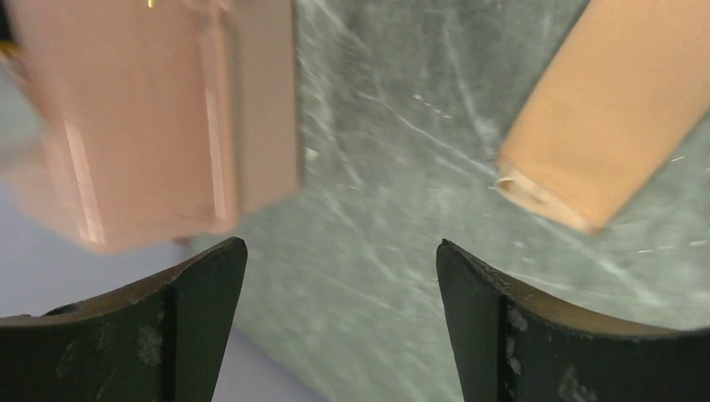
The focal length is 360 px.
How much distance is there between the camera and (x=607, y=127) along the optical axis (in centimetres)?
21.4

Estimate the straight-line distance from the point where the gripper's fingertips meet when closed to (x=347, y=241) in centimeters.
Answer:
23.9

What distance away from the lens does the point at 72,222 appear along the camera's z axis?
25.1cm

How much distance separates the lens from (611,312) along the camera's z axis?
0.838ft

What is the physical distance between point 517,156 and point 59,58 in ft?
0.951

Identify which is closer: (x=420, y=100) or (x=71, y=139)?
(x=71, y=139)

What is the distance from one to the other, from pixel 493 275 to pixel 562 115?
0.560 feet

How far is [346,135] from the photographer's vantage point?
35.6 cm

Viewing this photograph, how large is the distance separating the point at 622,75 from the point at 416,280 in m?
0.225

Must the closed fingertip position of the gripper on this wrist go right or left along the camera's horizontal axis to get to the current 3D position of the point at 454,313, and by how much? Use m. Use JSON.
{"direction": "right", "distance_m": 0.039}

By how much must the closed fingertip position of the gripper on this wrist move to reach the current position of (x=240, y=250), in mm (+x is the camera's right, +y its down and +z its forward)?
(-38, 1, -9)

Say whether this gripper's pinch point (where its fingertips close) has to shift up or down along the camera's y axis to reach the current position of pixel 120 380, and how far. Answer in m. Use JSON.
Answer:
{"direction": "down", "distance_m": 0.017}

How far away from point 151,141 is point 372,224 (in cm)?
20.5

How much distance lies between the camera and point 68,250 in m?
0.471

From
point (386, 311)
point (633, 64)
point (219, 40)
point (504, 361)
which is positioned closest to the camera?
point (504, 361)

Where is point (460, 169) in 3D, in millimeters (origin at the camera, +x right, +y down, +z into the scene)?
(87, -28, 296)

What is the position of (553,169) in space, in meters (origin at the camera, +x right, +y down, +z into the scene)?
(0.129, -0.022, 0.232)

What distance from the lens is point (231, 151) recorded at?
0.299 meters

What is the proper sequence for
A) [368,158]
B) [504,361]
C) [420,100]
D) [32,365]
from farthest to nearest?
[368,158] > [420,100] > [504,361] > [32,365]

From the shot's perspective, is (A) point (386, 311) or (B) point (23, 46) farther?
(A) point (386, 311)

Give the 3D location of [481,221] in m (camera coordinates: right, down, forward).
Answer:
(0.105, 0.015, 0.296)

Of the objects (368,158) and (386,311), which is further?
(386,311)

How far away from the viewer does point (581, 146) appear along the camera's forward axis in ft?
0.731

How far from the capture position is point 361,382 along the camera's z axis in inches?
16.93

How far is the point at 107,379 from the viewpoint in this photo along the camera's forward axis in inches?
2.57

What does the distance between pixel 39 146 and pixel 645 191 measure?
0.386m

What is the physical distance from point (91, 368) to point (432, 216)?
0.285 meters
